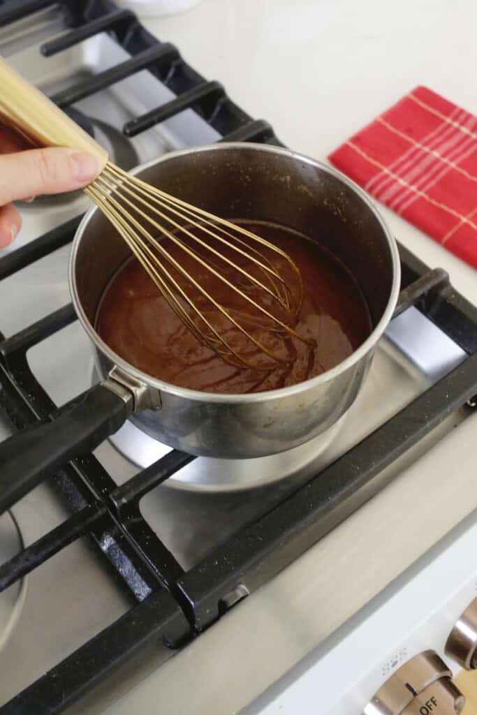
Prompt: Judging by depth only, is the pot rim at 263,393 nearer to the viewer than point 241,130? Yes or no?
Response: Yes

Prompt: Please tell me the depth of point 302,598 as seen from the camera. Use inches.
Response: 24.4

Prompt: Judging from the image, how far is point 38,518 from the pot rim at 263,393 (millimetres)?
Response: 164

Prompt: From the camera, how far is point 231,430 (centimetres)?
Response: 60.5

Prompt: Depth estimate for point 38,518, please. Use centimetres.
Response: 65.6

